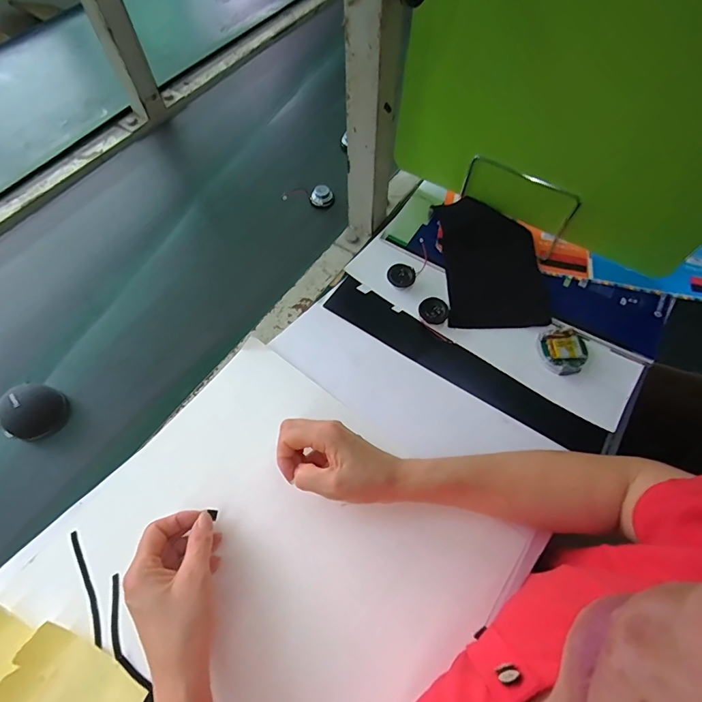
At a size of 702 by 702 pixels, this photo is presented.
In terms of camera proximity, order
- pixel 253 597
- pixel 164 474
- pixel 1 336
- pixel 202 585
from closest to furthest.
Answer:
pixel 202 585
pixel 253 597
pixel 164 474
pixel 1 336

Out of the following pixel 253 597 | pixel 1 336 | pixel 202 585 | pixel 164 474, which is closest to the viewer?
pixel 202 585

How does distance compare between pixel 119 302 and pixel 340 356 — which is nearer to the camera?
pixel 340 356

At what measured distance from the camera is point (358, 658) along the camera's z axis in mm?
367

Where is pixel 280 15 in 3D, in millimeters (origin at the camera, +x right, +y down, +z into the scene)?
(-155, -738, 923)

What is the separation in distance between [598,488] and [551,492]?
0.04m

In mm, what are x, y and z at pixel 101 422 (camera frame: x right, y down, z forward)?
(-307, 88, 517)

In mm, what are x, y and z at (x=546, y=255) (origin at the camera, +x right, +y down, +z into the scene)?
(268, -131, 576)

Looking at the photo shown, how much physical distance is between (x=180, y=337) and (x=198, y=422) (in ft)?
0.53

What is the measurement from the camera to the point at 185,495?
44.9 centimetres

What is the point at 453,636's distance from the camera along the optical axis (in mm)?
371

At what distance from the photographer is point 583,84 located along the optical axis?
357 millimetres

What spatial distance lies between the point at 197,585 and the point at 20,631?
17.8cm

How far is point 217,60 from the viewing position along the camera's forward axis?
82.5 centimetres

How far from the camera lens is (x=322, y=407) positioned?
0.49 metres

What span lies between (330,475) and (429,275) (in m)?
0.31

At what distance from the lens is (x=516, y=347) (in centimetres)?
50.7

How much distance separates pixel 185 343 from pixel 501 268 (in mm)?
450

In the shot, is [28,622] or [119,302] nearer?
[28,622]

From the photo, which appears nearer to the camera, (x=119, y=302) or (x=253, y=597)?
(x=253, y=597)

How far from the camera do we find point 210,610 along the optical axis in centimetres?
33.6

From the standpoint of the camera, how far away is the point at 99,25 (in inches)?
24.14

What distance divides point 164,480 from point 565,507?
403 mm
